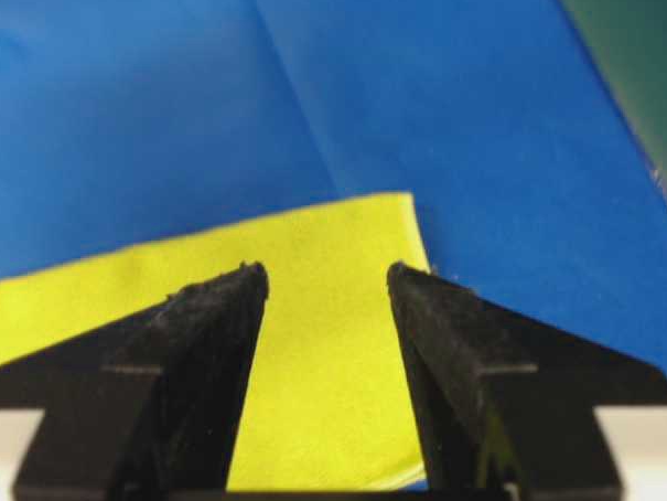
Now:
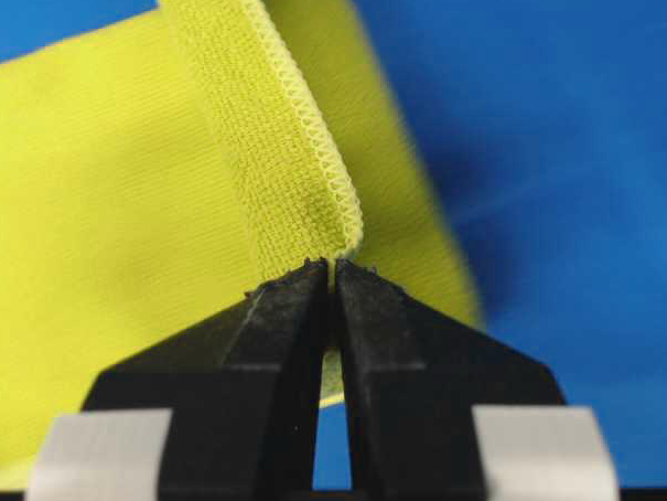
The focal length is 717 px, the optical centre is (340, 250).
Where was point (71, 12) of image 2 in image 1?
[35, 242]
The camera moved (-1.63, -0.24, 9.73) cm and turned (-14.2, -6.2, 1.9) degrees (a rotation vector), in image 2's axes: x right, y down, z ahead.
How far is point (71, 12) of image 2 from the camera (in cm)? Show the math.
Match in image 1: (35, 242)
Lens distortion: small
Without the rotation = (35, 242) rotated by (14.2, 6.2, -1.9) degrees = (112, 73)
Disparity in y = 73 - 12 = 61 px
Pixels from centre = 73 - 250 = -177 px
Depth = (focal length * move down - pixels from centre * move ahead) / disparity = (717 * (-0.24) - (-177) * 9.73) / 61 = (-172.08 - (-1722.21)) / 61 = 1550.13 / 61 = 25.4 cm
